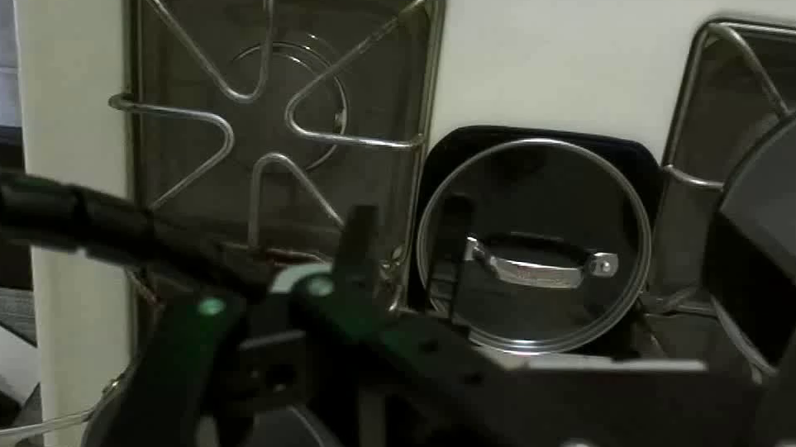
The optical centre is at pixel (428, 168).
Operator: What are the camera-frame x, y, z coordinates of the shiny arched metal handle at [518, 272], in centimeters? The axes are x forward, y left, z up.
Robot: (40.5, -5.9, -6.9)
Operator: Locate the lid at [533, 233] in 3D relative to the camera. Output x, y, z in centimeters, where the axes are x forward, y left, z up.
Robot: (44.2, -7.6, -4.7)
